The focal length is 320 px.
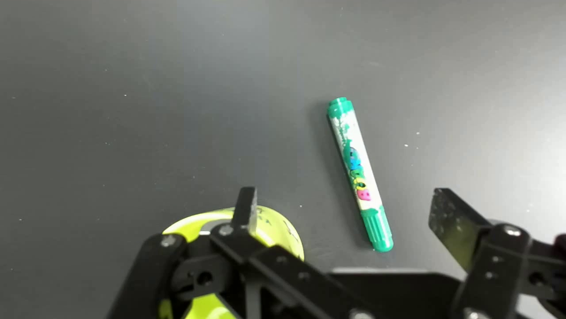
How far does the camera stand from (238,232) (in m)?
0.114

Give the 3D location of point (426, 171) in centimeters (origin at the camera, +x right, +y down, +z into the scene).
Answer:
(11.0, 0.8, 25.1)

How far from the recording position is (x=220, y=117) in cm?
27.4

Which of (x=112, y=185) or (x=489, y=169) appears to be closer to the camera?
(x=489, y=169)

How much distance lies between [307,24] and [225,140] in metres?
0.119

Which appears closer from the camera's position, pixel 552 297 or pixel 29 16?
pixel 552 297

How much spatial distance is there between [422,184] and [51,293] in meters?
0.324

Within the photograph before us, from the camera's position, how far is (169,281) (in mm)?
91

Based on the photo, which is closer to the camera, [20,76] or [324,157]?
[324,157]

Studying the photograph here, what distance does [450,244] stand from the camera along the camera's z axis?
0.141 meters

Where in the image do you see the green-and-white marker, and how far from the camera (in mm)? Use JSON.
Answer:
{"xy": [357, 164], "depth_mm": 244}

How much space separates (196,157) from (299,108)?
0.315 ft

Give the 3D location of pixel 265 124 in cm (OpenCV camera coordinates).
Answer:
(-1.6, -3.1, 26.9)

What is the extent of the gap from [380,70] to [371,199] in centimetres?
10.4

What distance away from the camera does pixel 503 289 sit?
8.0 cm

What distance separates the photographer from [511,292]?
7.9cm

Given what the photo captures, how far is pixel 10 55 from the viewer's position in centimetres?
30.4

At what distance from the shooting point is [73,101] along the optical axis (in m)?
0.293
